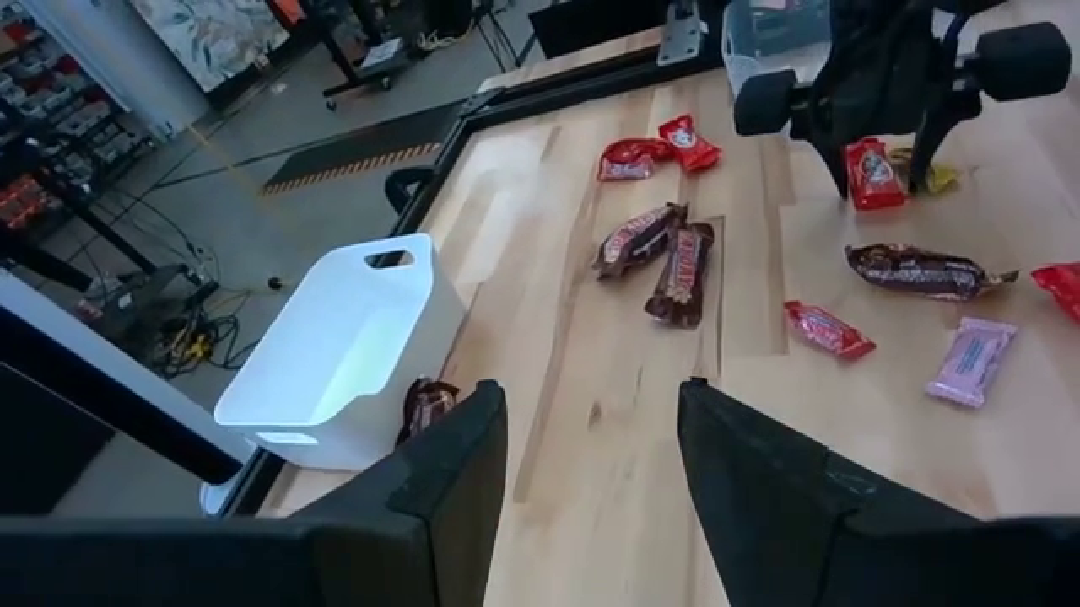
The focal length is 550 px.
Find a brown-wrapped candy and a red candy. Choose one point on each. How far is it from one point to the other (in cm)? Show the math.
Brown-wrapped candy: at (917, 270), depth ≈ 33.6 cm
Red candy: at (827, 331), depth ≈ 34.3 cm
Offset across the image ≈ 6.5 cm
Depth offset = 34.3 - 33.6 = 0.7 cm
Distance = sqrt(offset across the image^2 + depth offset^2) = sqrt(6.5^2 + 0.7^2) = 6.5 cm
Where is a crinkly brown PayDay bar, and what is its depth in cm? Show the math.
Position in the image: (635, 243)
Opposite edges: (593, 263), (685, 217)
Size in the image = sqrt((685 - 593)^2 + (263 - 217)^2) = 103 px
True size ≈ 8.4 cm
Depth = focal length * true size / size in the image = 550 * 8.4 / 103 = 44.9 cm
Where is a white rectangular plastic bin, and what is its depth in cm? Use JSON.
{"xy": [358, 338], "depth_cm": 54.5}
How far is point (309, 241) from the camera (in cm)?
294.0
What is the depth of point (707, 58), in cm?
64.8
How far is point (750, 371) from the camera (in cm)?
35.7
